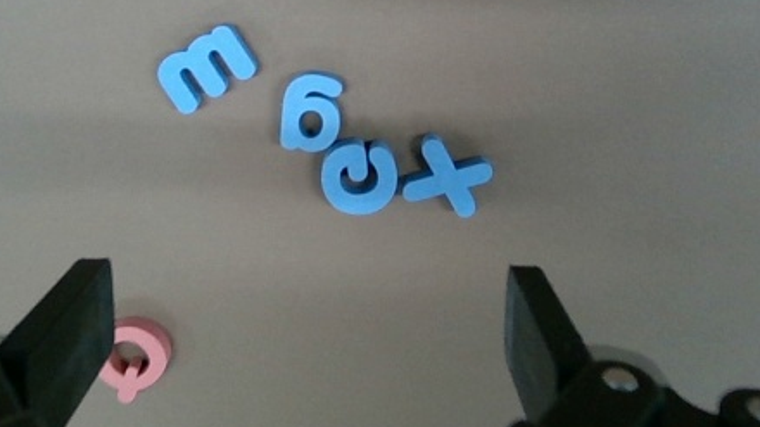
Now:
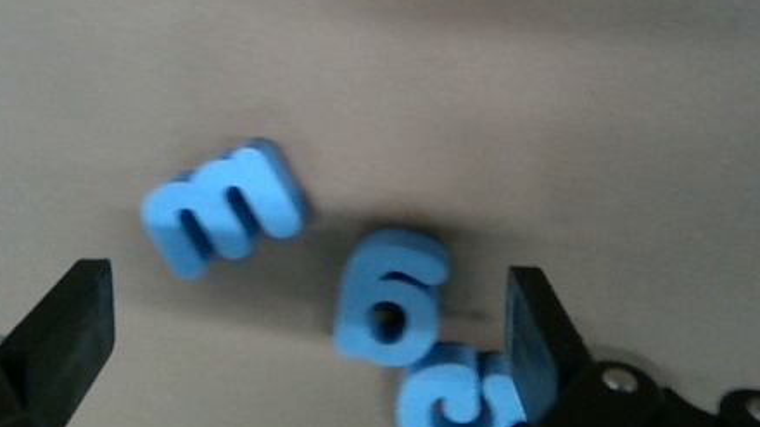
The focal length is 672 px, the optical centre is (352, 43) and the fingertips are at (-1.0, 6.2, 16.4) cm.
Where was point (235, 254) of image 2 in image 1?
[217, 93]
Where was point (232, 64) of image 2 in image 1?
out of view
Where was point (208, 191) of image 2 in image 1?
[198, 55]
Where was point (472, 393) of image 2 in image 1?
[364, 161]
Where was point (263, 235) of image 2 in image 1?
[234, 79]
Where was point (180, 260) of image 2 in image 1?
[182, 100]
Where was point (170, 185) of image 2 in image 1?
[173, 55]
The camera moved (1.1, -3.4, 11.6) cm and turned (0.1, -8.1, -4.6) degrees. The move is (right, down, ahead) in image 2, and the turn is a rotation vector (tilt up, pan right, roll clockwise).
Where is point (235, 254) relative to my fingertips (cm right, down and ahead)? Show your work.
Match in image 1: (217, 93)
Lens distortion: small
Without the rotation = (217, 93) rotated by (-0.1, 8.1, 4.6) degrees = (310, 86)
Disparity in y = 86 - 254 = -168 px
Pixels from centre = 86 - 43 = 43 px
Depth = (focal length * move down - pixels from centre * move ahead) / disparity = (672 * (-3.4) - 43 * 11.6) / (-168) = (-2284.8 - 498.8) / (-168) = -2783.6 / (-168) = 16.6 cm
Right of the camera = (x - centre x) * depth / focal length = (235 - 352) * 16.6 / 672 = -2.9 cm
Down from the camera = (y - centre y) * depth / focal length = (254 - 43) * 16.6 / 672 = 5.2 cm
Offset = (right, down, depth) - fingertips = (-2.9, 5.2, 16.6) - (-1.0, 6.2, 16.4) = (-1.9, -1.0, 0.2) cm
Is that point where the fingertips would close? maybe
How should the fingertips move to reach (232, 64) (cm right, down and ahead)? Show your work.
Match in image 1: out of view, so can't triangulate
Depth by eye ≈ 15.9 cm
Right of the camera = (x - centre x) * depth / focal length = (232 - 352) * 15.9 / 672 = -2.8 cm
Down from the camera = (y - centre y) * depth / focal length = (64 - 43) * 15.9 / 672 = 0.5 cm
Offset = (right, down, depth) - fingertips = (-2.8, 0.5, 15.9) - (-1.0, 6.2, 16.4) = (-1.8, -5.7, -0.5) cm
Is that point where the fingertips would close? no
